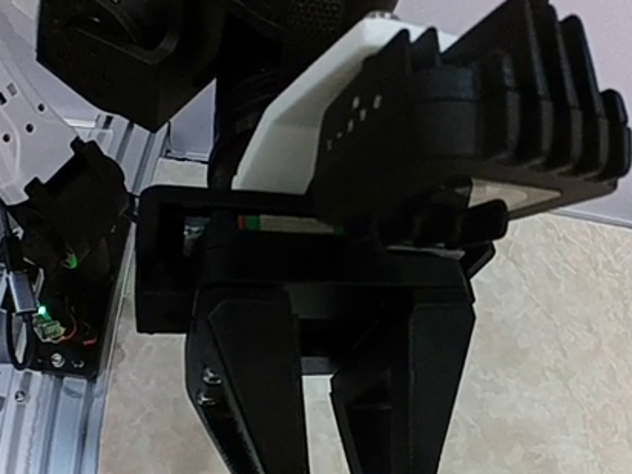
> Please tell me the depth of point (154, 126) as seen from the camera. [millimeters] Format: JSON
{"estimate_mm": 198}
> what is distance of point (11, 315) to the camera
[millimeters] Format: JSON
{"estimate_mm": 385}
> Along the viewing direction, how far away is point (68, 117) (millimeters)? Format: JSON
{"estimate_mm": 580}
> I need to know which of point (195, 470) and point (329, 158) is farther from the camera. Format: JSON
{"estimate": "point (195, 470)"}
> More than 800 millimeters between the camera and point (513, 279)? Format: JSON
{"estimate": false}
> Need depth of point (554, 370) from the camera. [millimeters] Format: JSON
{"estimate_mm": 497}
